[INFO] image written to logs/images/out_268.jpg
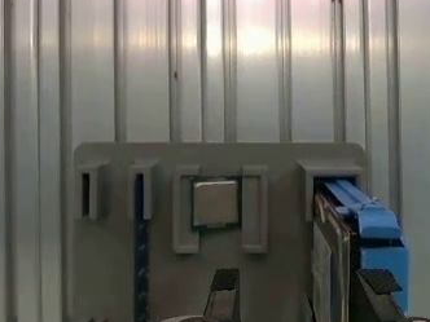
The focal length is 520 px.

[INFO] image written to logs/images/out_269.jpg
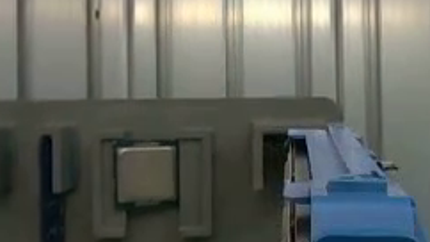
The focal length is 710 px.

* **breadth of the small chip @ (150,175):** 33 mm.
